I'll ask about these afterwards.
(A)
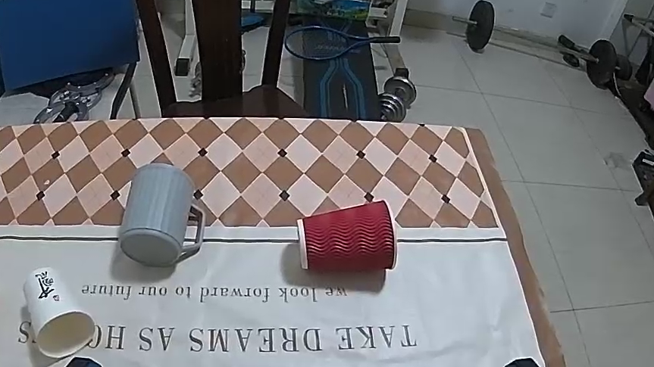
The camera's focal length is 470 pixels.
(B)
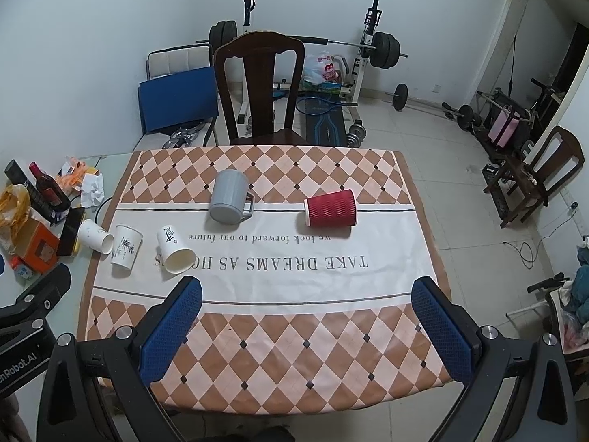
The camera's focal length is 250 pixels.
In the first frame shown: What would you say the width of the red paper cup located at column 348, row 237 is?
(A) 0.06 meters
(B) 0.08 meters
B
